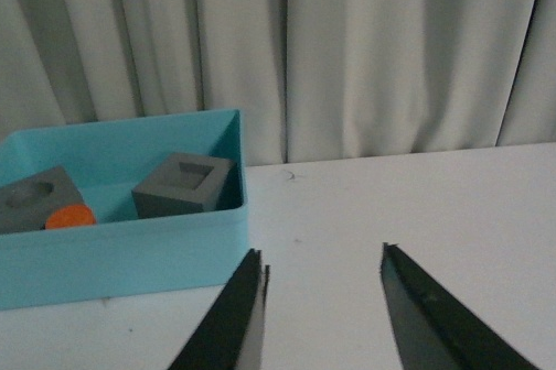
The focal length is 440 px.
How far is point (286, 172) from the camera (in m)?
0.654
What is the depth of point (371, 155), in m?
0.684
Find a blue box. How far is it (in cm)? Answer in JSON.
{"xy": [127, 254], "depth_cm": 42.5}
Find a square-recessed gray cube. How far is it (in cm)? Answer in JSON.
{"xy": [185, 185], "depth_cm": 50.7}
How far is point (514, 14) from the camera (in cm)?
54.2
